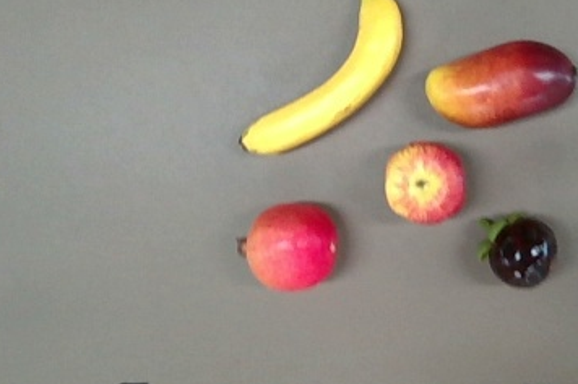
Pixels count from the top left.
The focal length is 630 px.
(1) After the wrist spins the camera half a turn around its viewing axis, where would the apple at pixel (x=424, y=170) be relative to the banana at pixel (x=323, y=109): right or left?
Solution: left
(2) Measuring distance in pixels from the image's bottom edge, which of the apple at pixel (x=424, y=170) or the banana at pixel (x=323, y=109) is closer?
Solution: the apple
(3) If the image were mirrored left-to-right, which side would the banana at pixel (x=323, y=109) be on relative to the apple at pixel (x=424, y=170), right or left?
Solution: right
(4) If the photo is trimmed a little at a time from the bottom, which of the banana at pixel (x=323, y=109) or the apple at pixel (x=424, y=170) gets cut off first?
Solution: the apple
